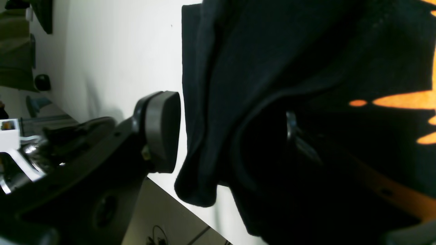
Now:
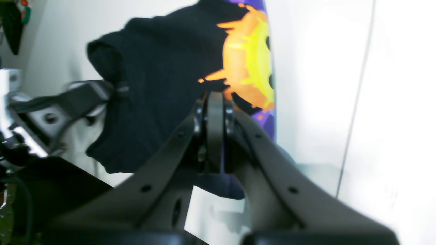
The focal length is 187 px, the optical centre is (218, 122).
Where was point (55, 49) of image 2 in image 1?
[89, 30]
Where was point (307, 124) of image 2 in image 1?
out of view
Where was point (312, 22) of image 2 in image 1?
out of view
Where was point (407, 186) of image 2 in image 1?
out of view
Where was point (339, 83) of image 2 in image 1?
out of view
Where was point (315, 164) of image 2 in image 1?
out of view
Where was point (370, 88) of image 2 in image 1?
out of view
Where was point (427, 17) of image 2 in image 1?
out of view
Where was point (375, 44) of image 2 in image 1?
out of view
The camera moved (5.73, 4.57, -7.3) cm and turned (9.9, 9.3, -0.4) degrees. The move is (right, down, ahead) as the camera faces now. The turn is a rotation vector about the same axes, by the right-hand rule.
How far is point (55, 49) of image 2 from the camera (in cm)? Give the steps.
In image 1: (89, 30)
Lens distortion: small
Without the rotation = (89, 30) rotated by (-9.9, -9.3, 0.4) degrees = (51, 57)
Shift in y = 57 − 49 = 8 px, too small to triangulate
Depth by eye ≈ 43.2 cm
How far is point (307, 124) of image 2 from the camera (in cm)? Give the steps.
In image 1: out of view, so can't triangulate
Depth by eye ≈ 16.1 cm
